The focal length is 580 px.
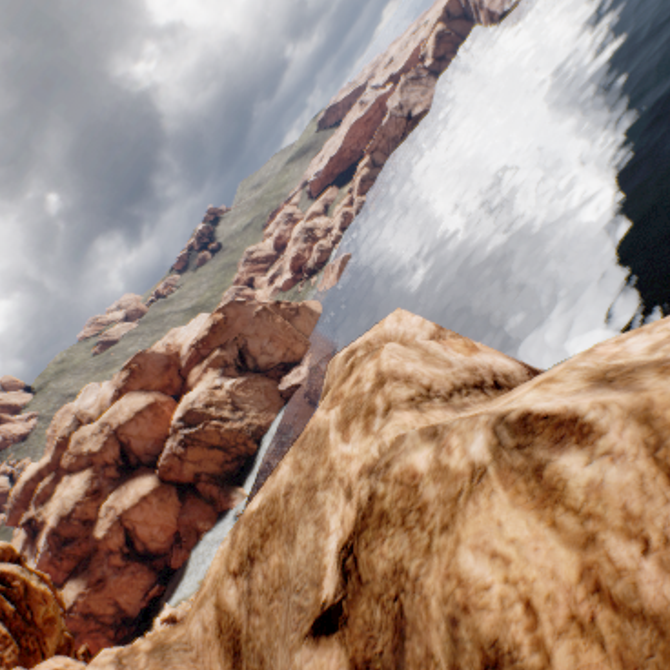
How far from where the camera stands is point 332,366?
619 centimetres

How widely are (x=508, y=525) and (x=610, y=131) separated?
7172 cm

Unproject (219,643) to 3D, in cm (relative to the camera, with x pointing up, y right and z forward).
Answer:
(-261, -97, 498)

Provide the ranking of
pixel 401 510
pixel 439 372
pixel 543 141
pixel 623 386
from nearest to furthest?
pixel 623 386 → pixel 401 510 → pixel 439 372 → pixel 543 141

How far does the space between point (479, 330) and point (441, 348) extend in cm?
6120

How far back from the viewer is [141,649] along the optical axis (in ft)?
17.9

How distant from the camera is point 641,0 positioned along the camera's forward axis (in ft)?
248

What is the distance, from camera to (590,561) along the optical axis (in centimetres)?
201

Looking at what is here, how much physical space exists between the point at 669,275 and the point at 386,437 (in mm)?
47682

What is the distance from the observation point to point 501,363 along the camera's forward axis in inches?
168

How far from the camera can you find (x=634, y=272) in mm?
47374

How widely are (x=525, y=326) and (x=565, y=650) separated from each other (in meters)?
57.4

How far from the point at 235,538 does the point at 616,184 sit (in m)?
60.8

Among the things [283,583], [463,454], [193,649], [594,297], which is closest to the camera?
[463,454]

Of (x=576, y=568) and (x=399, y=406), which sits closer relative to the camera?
(x=576, y=568)

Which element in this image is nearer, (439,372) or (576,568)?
(576,568)

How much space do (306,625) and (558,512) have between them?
180cm

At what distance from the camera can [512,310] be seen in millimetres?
60211

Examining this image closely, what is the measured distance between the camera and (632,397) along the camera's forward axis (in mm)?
2193

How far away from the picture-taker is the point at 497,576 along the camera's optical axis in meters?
2.25

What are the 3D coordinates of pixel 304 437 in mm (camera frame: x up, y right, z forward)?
(-890, -255, 5063)

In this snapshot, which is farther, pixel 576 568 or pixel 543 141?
pixel 543 141

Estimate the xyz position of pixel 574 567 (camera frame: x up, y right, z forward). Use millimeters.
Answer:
(-812, 840, 2046)
